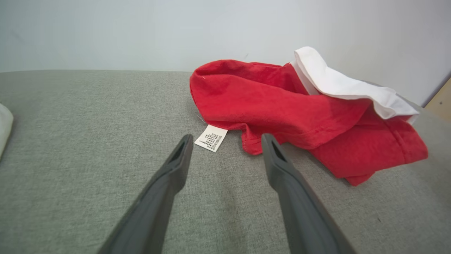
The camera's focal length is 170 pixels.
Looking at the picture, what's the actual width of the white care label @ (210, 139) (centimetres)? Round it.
Around 2 cm
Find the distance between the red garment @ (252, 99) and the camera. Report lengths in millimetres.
Around 186 mm
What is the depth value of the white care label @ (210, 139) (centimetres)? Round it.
Around 19 cm
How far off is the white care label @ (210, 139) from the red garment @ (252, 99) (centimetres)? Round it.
Around 6 cm
